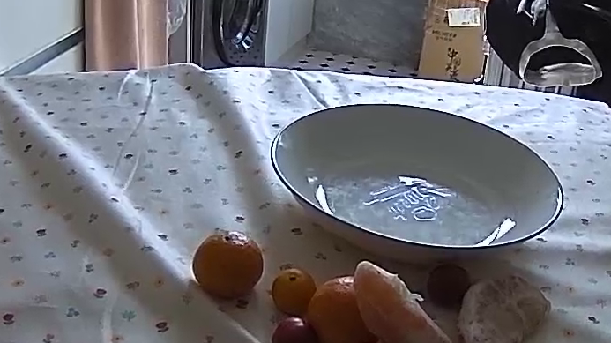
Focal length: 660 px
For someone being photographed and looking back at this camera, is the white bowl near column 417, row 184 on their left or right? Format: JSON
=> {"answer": "left"}
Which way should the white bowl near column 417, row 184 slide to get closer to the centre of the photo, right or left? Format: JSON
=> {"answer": "left"}
